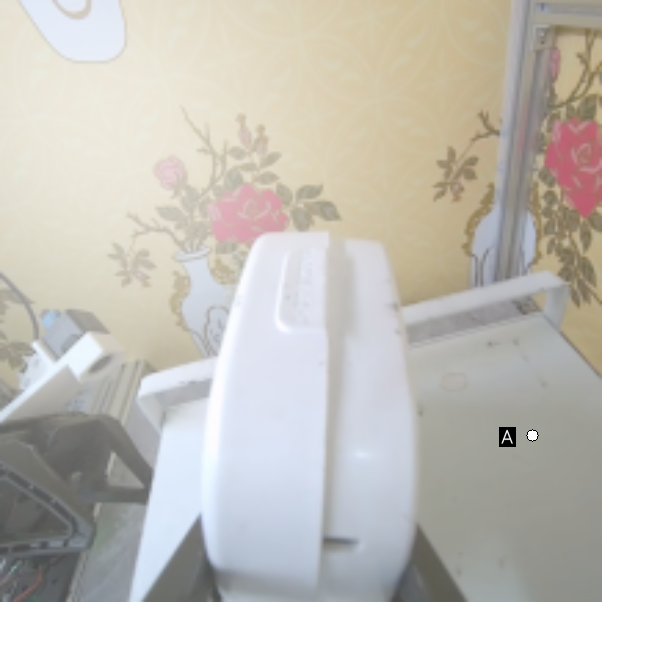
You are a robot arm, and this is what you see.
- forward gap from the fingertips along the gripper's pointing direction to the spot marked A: 50 mm
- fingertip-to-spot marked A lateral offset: right: 92 mm
